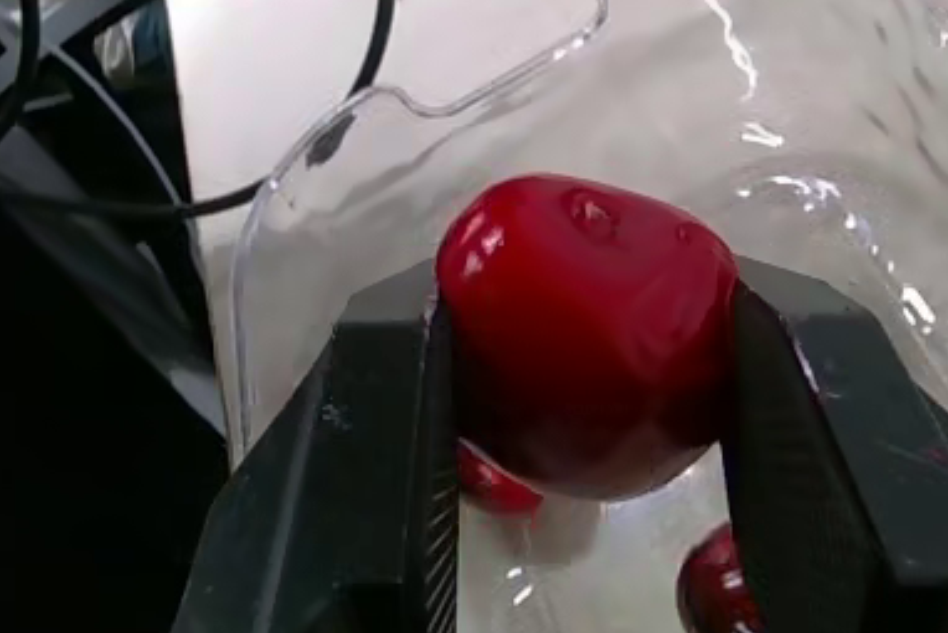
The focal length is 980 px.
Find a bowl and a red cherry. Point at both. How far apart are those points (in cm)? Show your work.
Bowl: at (758, 80), depth ≈ 27.0 cm
Red cherry: at (586, 294), depth ≈ 8.0 cm
Difference across the image ≈ 7.9 cm
Depth difference = 27.0 − 8.0 = 19.0 cm
Total distance = √(difference across the image² + depth difference²) = √(7.9² + 19.0²) = 20.6 cm
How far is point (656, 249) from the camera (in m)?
0.085
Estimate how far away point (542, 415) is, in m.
0.083
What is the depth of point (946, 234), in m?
0.223
